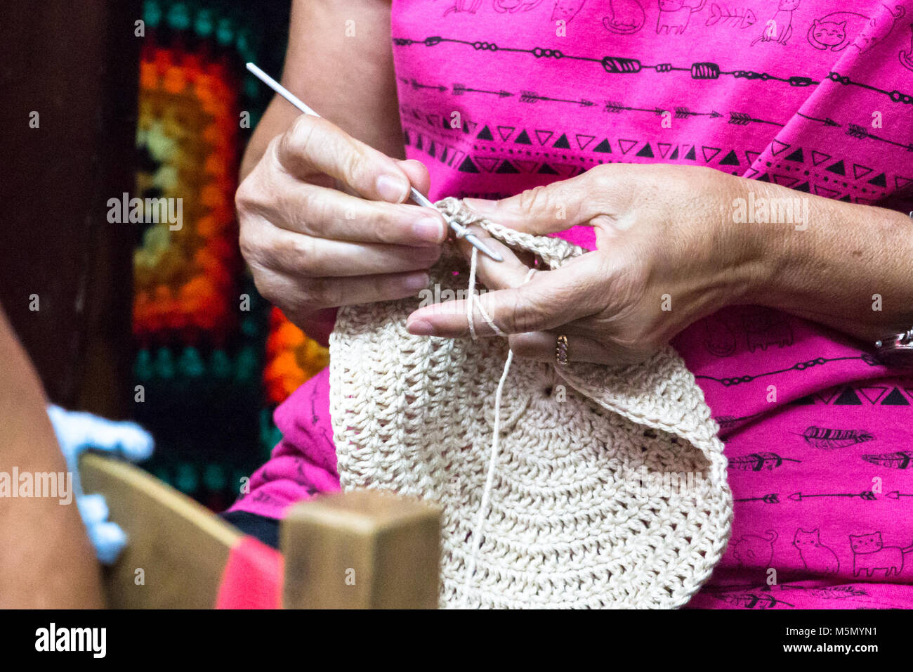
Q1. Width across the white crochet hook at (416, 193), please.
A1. 0.5 cm wide.

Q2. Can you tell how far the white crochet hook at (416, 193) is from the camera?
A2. 45.0 cm.

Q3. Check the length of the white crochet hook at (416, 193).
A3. Approximately 14.0 cm.

